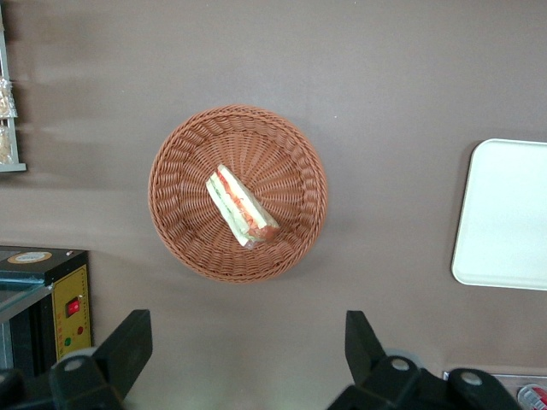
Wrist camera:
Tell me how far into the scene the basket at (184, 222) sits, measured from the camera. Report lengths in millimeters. 590 millimeters.
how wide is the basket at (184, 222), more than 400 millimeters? no
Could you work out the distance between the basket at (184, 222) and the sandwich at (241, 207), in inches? Estimated: 5.7 inches.
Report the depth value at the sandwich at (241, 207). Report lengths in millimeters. Roughly 499 millimeters from the viewpoint.
